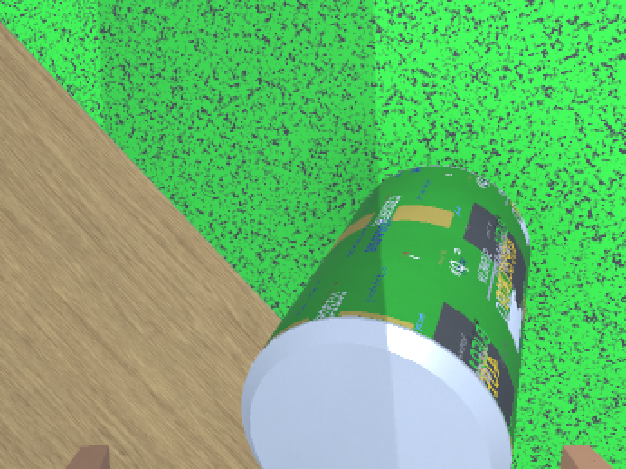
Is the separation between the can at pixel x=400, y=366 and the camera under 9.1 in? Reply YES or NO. YES
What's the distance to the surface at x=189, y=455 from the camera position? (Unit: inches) 63.1 in
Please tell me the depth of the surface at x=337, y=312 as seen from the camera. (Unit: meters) 0.167 m
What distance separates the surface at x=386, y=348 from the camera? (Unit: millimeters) 159 mm
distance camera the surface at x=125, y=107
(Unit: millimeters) 296 mm
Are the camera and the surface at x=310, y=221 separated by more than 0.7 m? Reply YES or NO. NO
